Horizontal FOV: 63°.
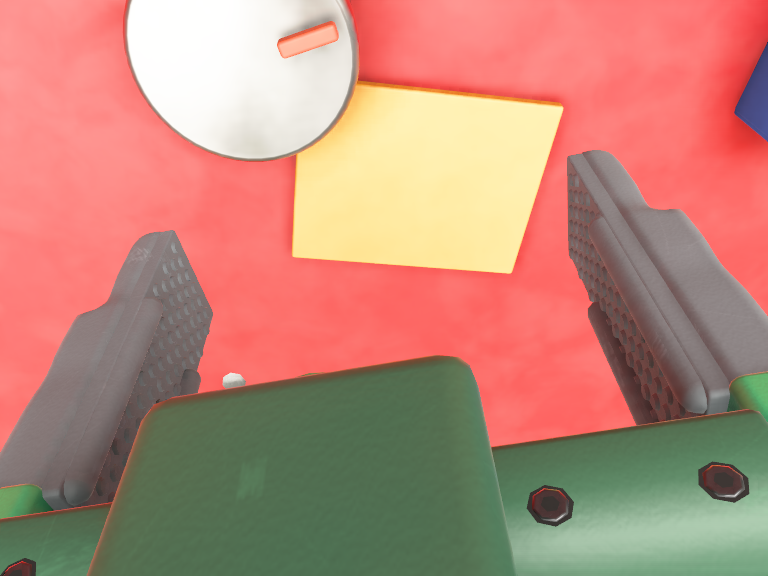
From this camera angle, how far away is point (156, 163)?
1.227 feet

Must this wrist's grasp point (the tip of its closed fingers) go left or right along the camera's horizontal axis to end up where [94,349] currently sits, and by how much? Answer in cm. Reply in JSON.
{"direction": "left", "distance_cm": 5.3}

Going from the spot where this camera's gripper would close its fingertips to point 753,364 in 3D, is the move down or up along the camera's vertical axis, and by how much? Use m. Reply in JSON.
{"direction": "down", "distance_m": 0.023}

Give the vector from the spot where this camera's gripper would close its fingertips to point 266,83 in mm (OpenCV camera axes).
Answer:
(-55, -87, 144)

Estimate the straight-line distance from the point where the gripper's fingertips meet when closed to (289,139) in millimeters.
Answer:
181

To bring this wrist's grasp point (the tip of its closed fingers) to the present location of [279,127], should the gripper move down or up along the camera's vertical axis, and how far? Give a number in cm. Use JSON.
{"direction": "up", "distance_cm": 6.9}

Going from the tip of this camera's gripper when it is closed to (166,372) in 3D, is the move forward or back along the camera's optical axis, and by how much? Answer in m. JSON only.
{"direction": "back", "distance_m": 0.022}

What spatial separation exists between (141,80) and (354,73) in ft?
0.333

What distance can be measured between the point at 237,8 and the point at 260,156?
2.86 inches

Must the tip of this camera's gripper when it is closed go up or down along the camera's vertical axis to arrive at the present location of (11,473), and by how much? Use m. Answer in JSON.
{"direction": "down", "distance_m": 0.041}

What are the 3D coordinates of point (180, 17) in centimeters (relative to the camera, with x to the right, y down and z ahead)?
(-9.2, -12.2, 28.2)

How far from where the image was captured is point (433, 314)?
0.458 m

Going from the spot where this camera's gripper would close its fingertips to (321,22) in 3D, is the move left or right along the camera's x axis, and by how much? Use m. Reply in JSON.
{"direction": "left", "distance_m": 0.027}

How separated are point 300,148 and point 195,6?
0.265 ft

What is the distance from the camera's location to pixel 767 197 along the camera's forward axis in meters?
0.409

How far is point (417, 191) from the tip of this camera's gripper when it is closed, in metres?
0.233

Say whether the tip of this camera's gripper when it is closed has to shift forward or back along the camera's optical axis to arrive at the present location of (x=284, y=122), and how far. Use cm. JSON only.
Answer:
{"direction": "forward", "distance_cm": 15.7}

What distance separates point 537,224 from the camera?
414 millimetres

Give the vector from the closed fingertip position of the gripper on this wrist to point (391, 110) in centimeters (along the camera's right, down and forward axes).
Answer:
(0.6, -8.8, 19.4)

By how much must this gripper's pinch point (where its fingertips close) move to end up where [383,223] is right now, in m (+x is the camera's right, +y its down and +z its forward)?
(0.002, -0.029, 0.241)
